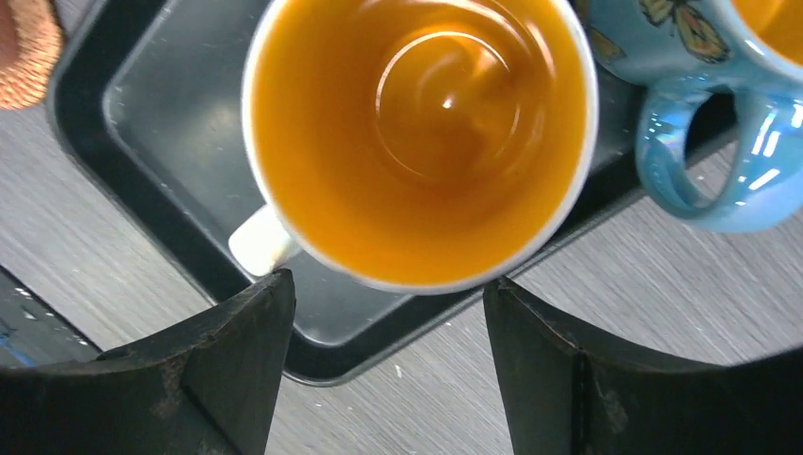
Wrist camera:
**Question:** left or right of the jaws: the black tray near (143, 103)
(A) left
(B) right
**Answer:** A

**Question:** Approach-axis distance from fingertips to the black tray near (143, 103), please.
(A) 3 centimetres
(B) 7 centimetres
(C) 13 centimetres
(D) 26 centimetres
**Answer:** C

